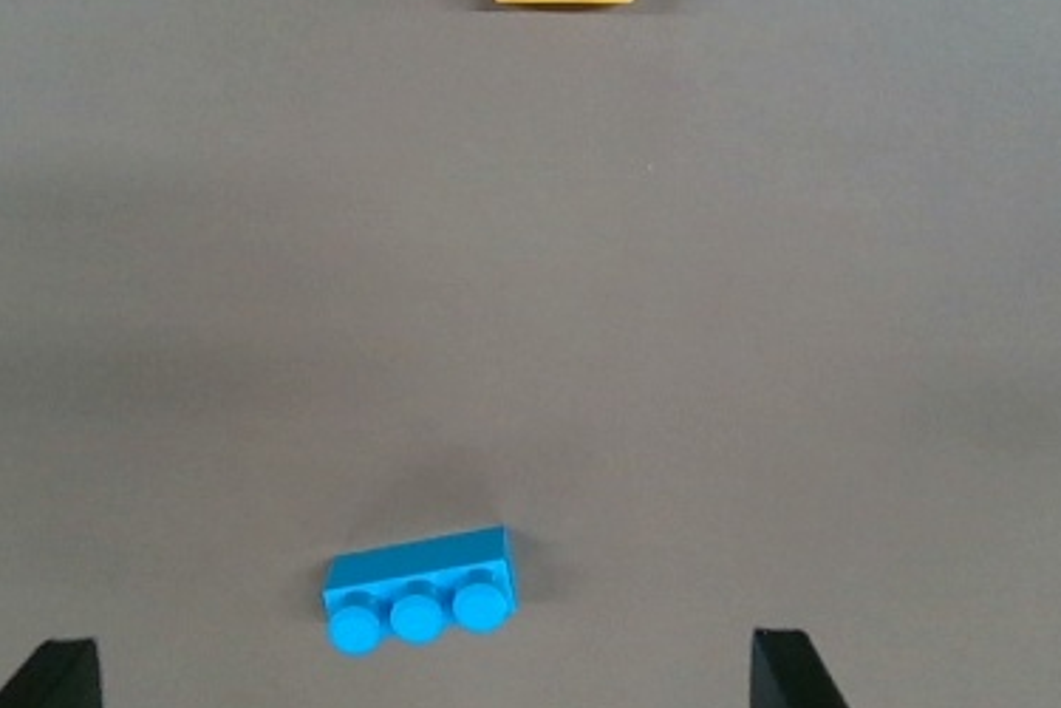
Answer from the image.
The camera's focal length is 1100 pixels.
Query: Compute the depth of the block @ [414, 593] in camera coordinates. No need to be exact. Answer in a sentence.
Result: It's about 548 mm away.
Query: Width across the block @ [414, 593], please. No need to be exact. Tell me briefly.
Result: Somewhere near 54 mm.
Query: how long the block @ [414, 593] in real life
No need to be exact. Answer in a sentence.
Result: It measures roughly 99 mm.
